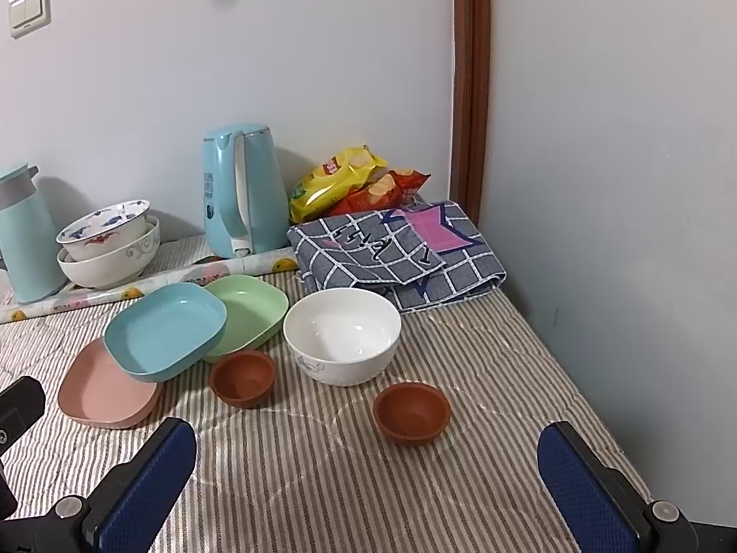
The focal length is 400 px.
Sharing only one half of the picture, left or right, which half would mostly leave out the blue kettle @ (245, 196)?
A) left
B) right

B) right

If only the right half of the picture were blacked out, would the blue plate @ (161, 335) be mostly blacked out too?
A) no
B) yes

A) no

The blue kettle sits toward which compass direction, west or east, if this photo was taken with the camera level and looking north?
A) east
B) west

B) west

